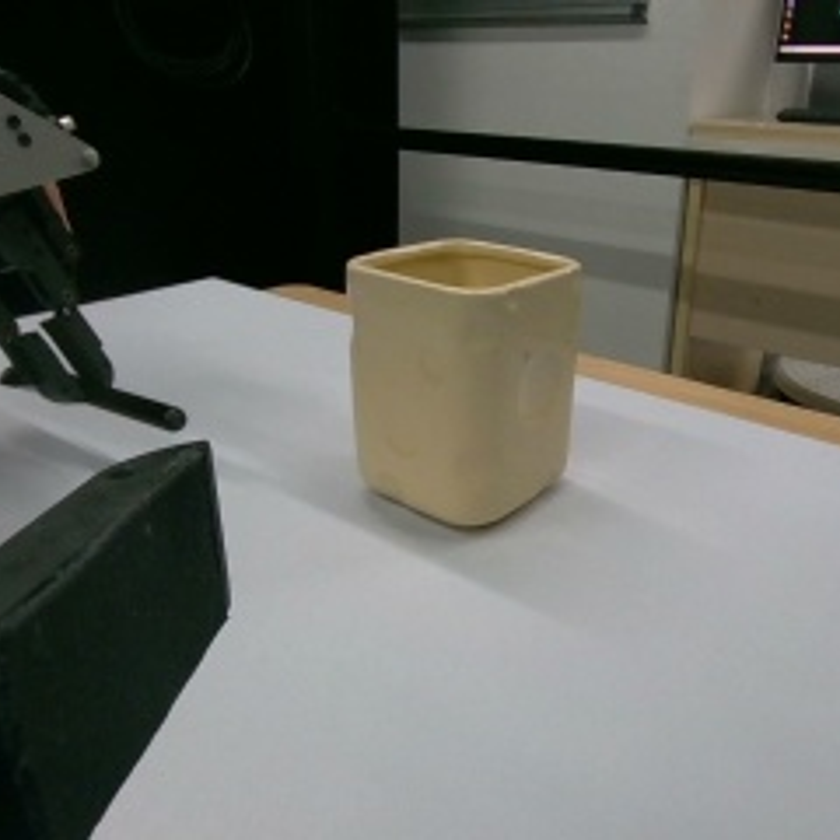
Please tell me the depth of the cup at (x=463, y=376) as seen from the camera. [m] 0.295m
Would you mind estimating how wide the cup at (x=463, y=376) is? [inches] 3.8in
